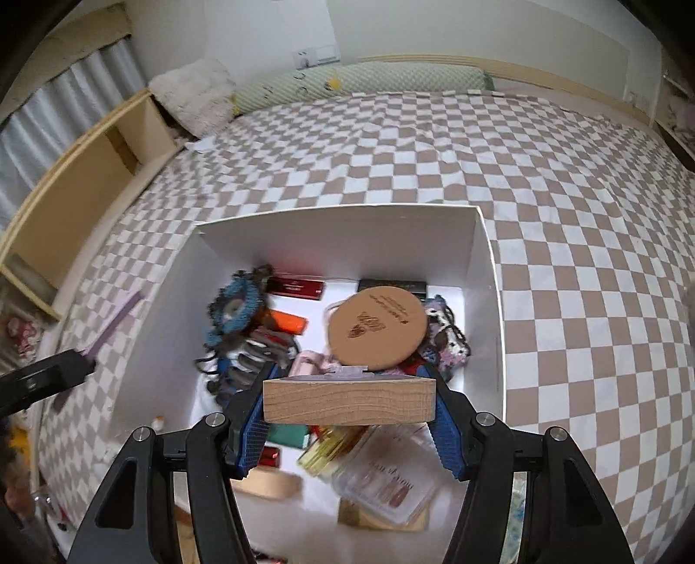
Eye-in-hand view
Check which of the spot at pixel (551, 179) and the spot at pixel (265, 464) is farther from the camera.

spot at pixel (551, 179)

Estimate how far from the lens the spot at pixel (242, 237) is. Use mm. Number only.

278

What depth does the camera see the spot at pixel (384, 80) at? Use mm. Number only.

628

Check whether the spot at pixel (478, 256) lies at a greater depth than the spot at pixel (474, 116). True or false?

False

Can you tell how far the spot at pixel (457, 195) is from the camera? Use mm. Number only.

355

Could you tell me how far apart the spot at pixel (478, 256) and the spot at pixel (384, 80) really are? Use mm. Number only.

777

